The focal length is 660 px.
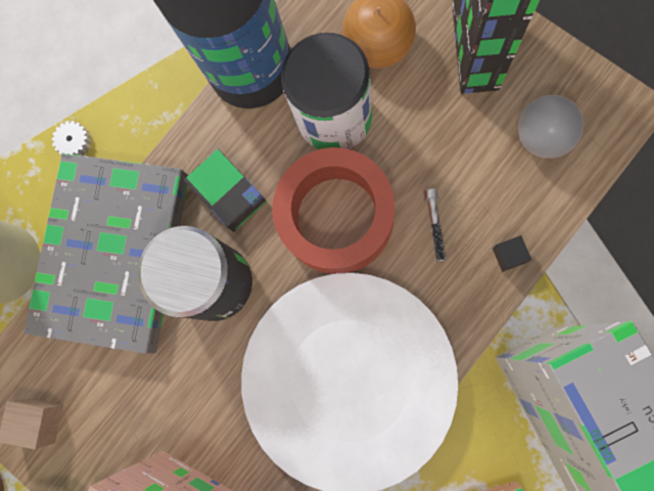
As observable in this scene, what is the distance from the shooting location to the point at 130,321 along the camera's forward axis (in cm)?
61.0

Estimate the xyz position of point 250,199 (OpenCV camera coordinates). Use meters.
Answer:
(-0.071, -0.043, 0.616)

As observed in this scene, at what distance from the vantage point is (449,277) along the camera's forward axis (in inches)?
24.27

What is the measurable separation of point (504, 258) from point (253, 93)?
10.96 inches

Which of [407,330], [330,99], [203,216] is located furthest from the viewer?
[203,216]

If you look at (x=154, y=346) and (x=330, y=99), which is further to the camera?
(x=154, y=346)

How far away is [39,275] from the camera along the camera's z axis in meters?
0.624

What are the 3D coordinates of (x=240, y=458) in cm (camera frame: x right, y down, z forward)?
(-8.0, 19.8, 60.9)

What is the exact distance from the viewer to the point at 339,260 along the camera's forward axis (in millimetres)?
580

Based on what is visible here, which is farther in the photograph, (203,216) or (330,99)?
(203,216)

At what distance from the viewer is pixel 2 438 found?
595 mm

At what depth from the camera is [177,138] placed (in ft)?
2.168

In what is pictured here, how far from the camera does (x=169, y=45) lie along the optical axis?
152.9 centimetres

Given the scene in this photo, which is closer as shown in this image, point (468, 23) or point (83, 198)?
point (468, 23)

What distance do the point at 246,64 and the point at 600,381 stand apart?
0.372 m

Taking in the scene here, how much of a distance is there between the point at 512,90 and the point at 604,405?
1.133ft

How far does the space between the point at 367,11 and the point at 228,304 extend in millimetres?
291

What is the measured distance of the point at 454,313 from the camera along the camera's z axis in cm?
61.1

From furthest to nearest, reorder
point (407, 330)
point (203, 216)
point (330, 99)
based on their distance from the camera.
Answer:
point (203, 216)
point (407, 330)
point (330, 99)

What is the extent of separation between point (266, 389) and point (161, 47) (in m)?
1.148

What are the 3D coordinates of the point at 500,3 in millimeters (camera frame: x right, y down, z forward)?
(124, -173, 471)

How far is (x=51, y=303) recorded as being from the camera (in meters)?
0.619

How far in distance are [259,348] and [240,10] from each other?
293 mm
